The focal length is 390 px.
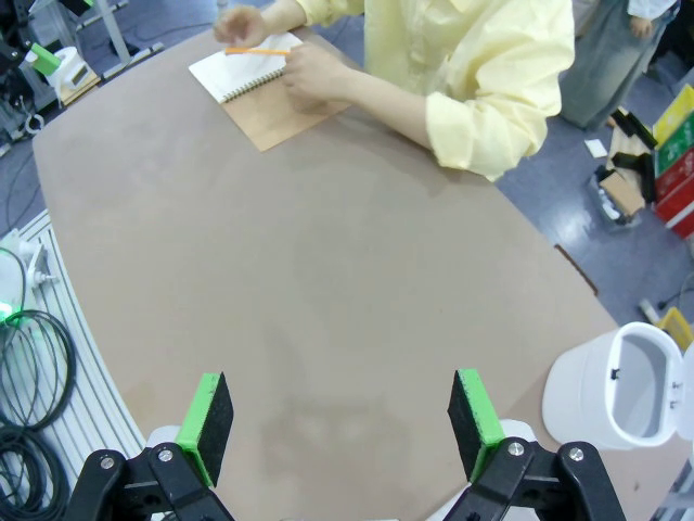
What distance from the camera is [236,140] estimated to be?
0.572 metres

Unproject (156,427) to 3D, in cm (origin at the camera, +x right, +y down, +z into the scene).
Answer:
(-22.7, 18.7, 40.7)

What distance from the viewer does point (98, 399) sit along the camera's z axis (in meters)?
0.537

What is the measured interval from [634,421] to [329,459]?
0.383 meters

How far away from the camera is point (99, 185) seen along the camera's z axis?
53.3 centimetres

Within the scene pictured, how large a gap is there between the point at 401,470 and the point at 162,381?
30.1cm

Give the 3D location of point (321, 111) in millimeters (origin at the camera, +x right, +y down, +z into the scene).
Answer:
(-41, -256, 602)

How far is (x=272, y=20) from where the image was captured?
630 millimetres

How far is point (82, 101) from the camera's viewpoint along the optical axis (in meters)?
0.610

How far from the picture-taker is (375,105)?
1.721 ft

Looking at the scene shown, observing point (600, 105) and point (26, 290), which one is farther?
point (600, 105)

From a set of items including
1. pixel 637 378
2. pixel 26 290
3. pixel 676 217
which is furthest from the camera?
pixel 676 217

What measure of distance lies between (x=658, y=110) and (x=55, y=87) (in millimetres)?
3776

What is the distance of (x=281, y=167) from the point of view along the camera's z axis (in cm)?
55.3

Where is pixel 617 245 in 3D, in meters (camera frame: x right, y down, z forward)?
(1.313, -0.118, 1.596)

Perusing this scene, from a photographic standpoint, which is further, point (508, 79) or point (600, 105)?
point (600, 105)

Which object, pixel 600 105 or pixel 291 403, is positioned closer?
pixel 291 403

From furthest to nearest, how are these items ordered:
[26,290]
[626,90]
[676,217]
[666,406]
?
[676,217], [626,90], [26,290], [666,406]

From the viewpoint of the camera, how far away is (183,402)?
42.2cm

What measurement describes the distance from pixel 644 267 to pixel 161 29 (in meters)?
3.126

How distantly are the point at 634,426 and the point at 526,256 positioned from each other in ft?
0.919

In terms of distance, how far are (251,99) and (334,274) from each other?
0.344 metres

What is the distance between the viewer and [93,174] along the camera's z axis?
0.541m
